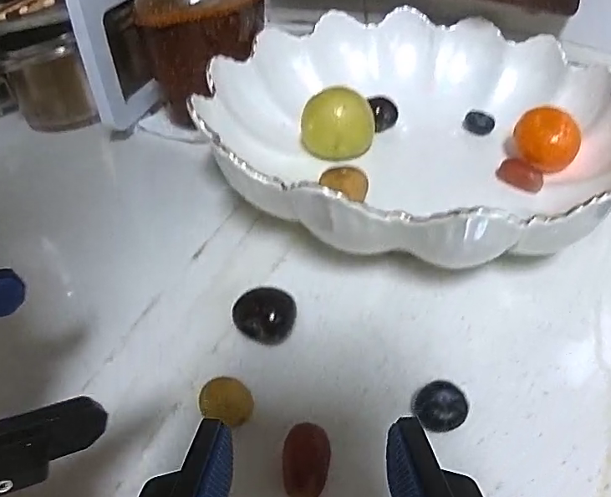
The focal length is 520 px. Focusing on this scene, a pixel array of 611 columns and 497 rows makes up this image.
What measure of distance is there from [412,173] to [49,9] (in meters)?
0.31

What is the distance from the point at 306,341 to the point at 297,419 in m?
0.04

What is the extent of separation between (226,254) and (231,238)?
13 mm

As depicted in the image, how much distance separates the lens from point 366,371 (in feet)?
0.73

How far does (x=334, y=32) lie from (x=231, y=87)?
112mm

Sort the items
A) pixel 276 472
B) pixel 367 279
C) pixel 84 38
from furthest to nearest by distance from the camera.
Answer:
pixel 84 38 → pixel 367 279 → pixel 276 472

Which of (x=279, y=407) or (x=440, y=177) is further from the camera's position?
(x=440, y=177)

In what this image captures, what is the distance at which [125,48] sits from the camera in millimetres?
380

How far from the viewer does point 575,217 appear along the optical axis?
19.8cm

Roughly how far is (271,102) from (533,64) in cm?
20.4

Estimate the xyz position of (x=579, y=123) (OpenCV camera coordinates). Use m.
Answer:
(0.190, -0.091, 0.318)

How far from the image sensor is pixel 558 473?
0.17 m

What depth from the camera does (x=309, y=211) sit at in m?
0.23

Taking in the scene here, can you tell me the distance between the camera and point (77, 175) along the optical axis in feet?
1.25

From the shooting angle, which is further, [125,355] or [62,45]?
[62,45]

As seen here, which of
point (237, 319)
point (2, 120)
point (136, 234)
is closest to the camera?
point (237, 319)

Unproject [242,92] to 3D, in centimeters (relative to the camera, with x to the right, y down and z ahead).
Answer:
(-4.3, -10.7, 34.1)

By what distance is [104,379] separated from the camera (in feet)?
0.76

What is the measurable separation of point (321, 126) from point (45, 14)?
9.44 inches

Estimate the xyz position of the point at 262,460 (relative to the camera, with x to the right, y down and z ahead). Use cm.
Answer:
(-1.7, 8.5, 19.5)

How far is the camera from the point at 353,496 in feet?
0.59

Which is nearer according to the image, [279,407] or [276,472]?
[276,472]

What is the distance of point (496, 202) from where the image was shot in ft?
0.96
